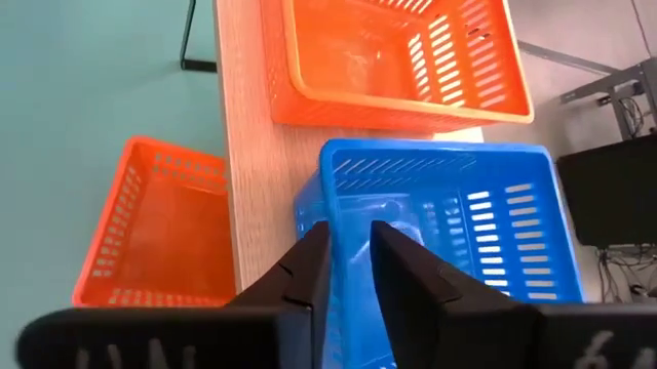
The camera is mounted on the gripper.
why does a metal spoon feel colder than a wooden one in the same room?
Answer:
metal conducts heat away from your hand faster than wood does.
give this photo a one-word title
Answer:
baskets
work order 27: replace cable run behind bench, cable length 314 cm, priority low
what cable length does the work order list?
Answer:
314 cm
How far away from the viewer does the blue basket at (x=441, y=236) sit in cm? Return JSON.
Answer:
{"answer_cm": 20.4}
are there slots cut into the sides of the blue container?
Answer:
yes, its sides have rows of slots.
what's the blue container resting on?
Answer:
it's resting on a light wood-look tabletop.
